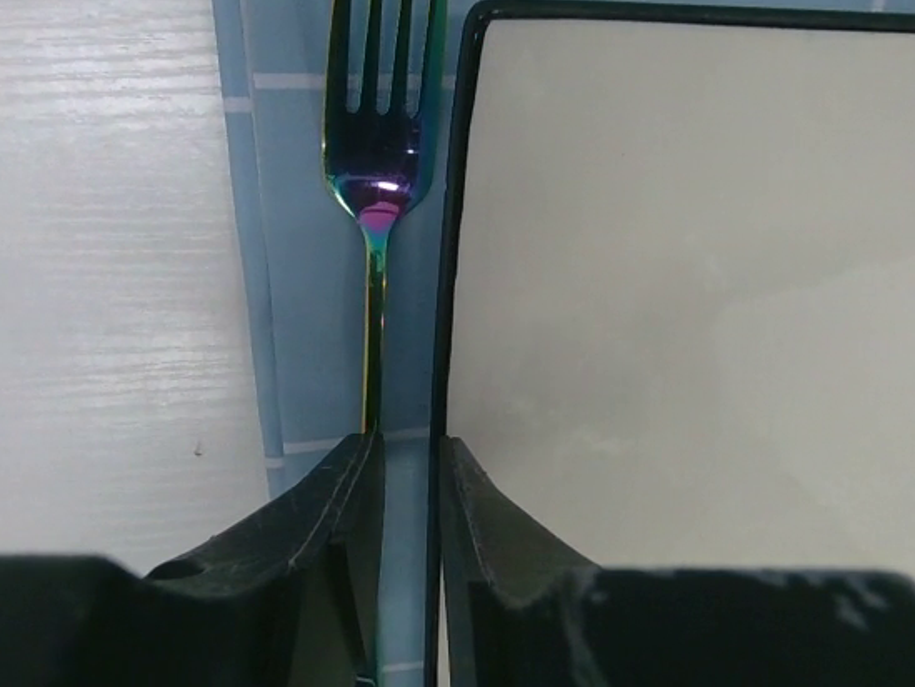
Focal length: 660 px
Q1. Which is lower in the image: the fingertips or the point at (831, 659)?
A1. The point at (831, 659).

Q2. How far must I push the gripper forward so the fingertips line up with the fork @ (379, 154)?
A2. 40 mm.

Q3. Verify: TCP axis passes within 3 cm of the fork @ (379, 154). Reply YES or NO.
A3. NO.

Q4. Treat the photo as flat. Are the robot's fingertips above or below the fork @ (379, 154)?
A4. Below.

